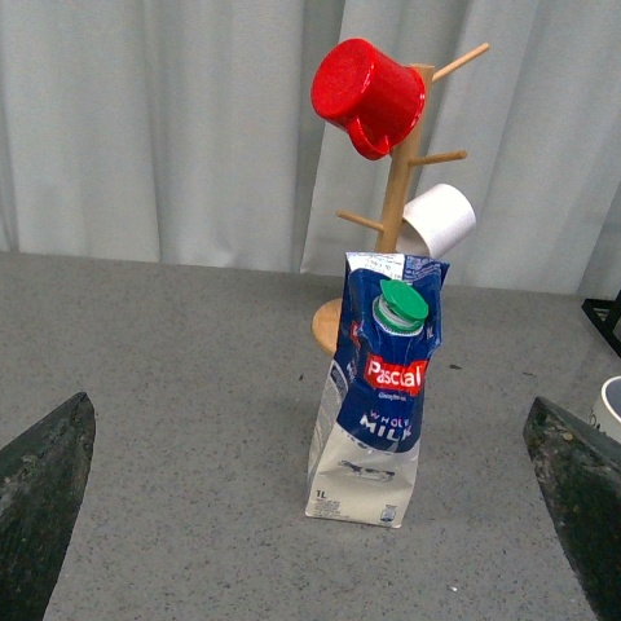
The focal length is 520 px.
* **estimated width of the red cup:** 9.2 centimeters
